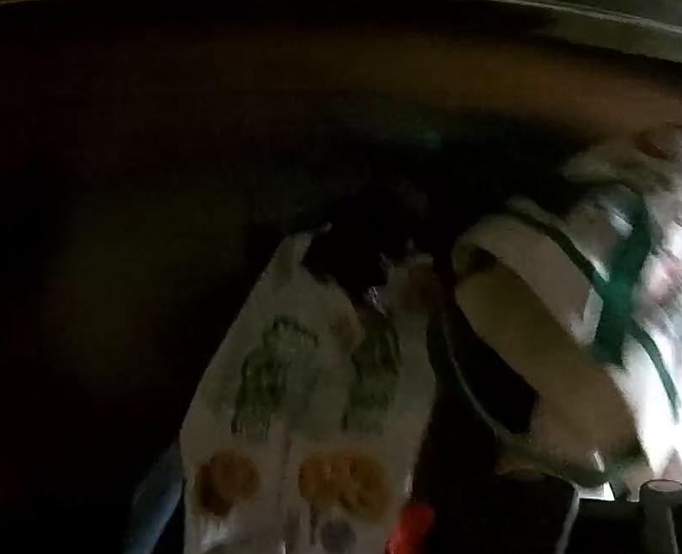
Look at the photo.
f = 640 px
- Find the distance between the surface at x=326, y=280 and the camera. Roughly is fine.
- 26 cm
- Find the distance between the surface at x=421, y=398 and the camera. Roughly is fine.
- 25 cm
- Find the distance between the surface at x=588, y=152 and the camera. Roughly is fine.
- 27 cm
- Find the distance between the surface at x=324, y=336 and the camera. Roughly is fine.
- 25 cm
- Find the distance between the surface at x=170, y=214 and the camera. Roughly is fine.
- 25 cm
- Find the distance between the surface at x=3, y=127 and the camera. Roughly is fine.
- 23 cm
